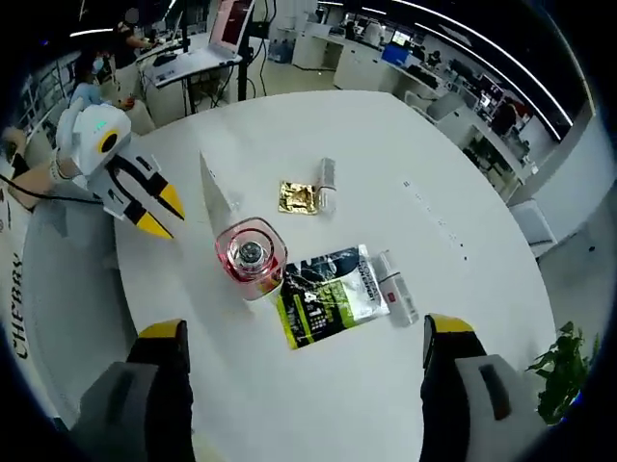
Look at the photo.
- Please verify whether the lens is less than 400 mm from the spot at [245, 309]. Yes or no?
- yes
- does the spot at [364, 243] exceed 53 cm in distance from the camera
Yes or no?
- no
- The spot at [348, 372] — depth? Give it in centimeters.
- 22.5 cm
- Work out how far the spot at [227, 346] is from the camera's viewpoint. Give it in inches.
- 8.6 in
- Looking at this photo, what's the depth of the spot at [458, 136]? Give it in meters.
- 1.437 m
